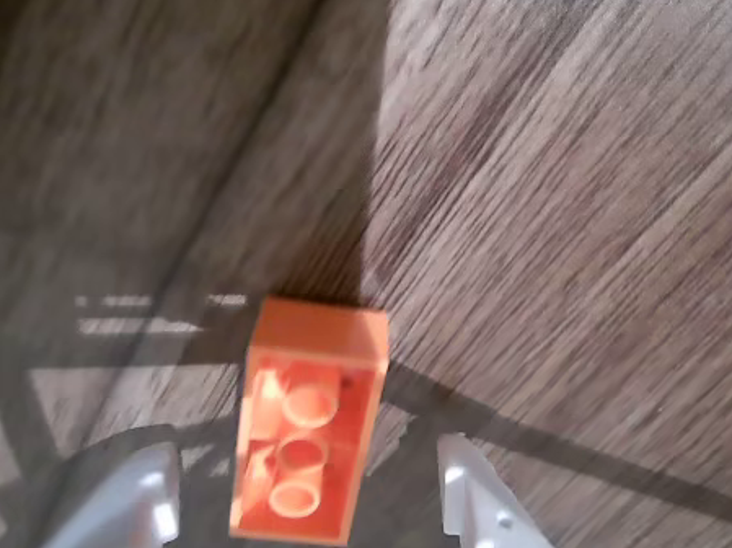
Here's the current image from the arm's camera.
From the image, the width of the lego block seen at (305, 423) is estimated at 1.6 centimetres.
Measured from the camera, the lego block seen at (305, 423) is 6.9 centimetres away.
